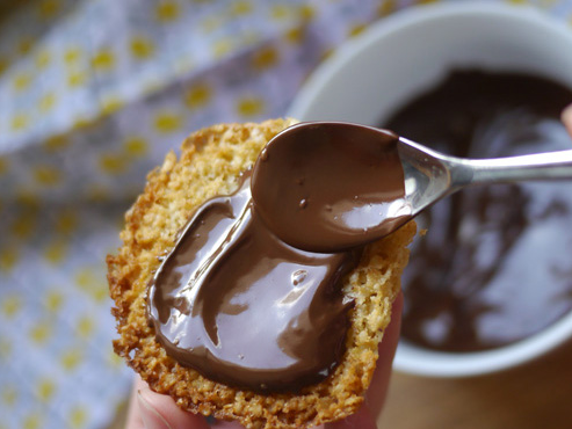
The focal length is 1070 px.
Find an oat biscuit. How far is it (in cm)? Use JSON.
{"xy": [158, 238], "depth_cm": 26.6}
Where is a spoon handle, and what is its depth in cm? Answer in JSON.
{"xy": [551, 168], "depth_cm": 24.2}
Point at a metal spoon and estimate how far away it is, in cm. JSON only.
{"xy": [386, 181], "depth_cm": 25.4}
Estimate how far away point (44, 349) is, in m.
0.381
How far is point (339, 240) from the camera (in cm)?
25.1
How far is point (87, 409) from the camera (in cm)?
36.5
